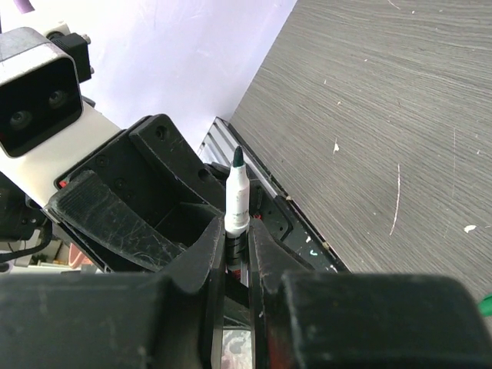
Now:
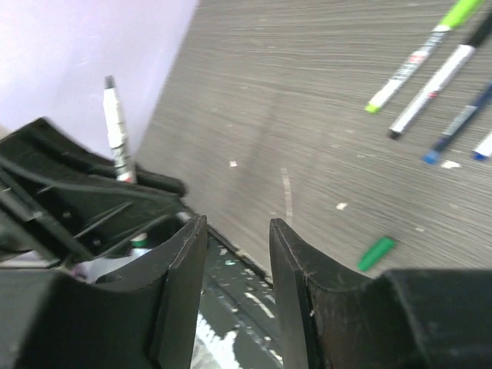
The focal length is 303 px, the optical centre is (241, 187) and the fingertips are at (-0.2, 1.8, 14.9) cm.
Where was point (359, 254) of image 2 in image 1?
[481, 291]
